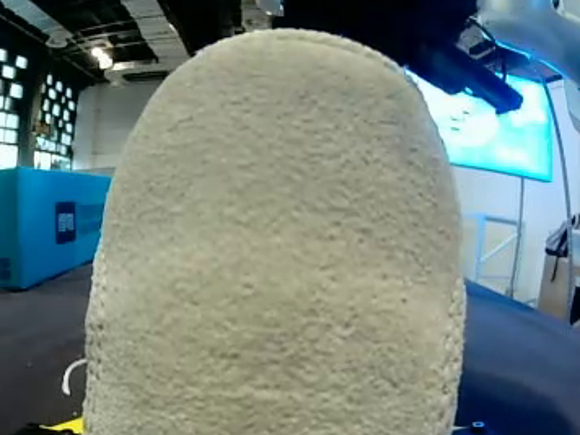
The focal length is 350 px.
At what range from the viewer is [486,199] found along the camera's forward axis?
3.039 meters

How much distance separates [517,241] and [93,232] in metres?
3.178

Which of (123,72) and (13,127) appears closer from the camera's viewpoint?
(13,127)

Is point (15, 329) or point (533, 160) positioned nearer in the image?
point (15, 329)

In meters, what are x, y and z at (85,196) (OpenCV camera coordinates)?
(-0.304, -0.043, 0.454)

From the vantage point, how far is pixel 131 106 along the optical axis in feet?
18.799

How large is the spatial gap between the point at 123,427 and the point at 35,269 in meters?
0.384

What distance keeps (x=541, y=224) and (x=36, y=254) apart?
11.690ft

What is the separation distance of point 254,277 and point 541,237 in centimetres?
355.4

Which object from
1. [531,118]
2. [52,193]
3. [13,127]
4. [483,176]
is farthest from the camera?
[13,127]

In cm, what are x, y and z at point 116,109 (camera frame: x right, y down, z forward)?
(-313.6, -213.6, 565.9)

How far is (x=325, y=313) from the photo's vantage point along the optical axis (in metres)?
0.047

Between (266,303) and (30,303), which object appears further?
(30,303)

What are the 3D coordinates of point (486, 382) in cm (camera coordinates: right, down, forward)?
(13.5, 10.2, 18.4)

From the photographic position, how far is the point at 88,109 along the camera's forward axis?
18.100 feet

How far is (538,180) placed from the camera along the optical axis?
167.2 cm

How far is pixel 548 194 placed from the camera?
2612 millimetres

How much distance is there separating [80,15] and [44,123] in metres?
2.067

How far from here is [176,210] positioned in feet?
0.170

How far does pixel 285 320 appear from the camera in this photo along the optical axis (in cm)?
4.7

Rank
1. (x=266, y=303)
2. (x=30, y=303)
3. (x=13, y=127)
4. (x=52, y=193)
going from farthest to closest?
(x=13, y=127), (x=52, y=193), (x=30, y=303), (x=266, y=303)

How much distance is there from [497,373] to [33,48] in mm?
6996

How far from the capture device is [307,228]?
51 mm
